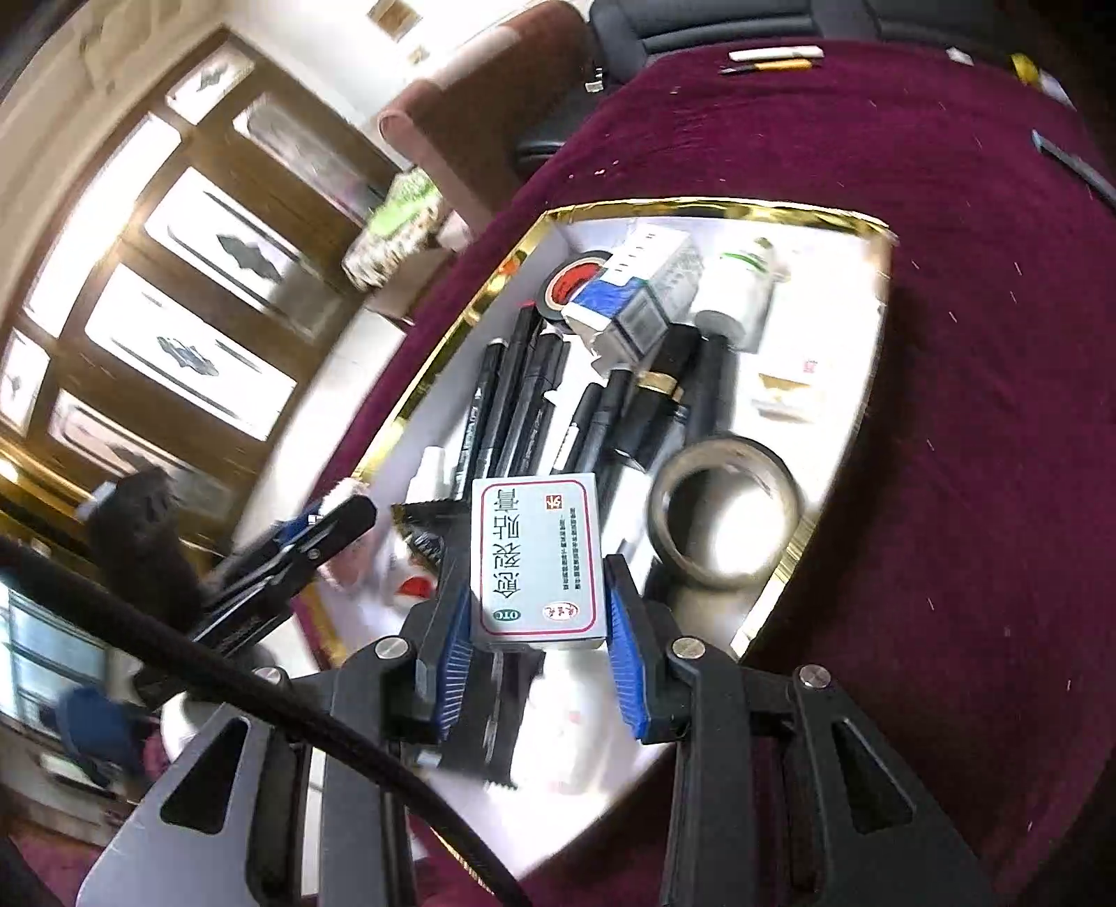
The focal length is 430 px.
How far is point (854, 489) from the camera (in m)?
0.125
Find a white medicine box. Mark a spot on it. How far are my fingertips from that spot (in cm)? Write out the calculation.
Where the fingertips would meet: pixel (539, 578), depth ~ 12.9 cm
White medicine box: pixel (538, 559), depth ~ 10.5 cm
Forward = object depth - fingertip depth = 10.5 - 12.9 = -2.4 cm
Right of the fingertips ~ -0.1 cm
Down from the fingertips ~ -1.2 cm
Distance = sqrt(forward**2 + right**2 + down**2) = sqrt((-2.4)**2 + (-0.1)**2 + (-1.2)**2) = 2.7 cm
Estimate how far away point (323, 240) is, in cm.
241.2
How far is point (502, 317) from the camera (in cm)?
25.9
